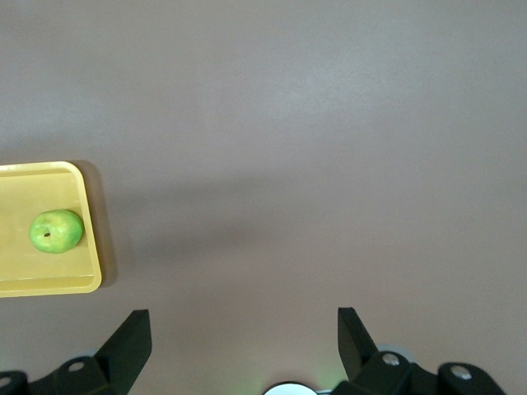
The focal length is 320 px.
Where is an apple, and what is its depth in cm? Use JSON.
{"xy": [58, 230], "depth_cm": 56.9}
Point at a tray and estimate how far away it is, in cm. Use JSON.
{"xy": [34, 188], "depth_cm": 61.6}
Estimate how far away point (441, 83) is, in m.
0.551
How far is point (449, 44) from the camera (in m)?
0.537
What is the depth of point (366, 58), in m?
0.547
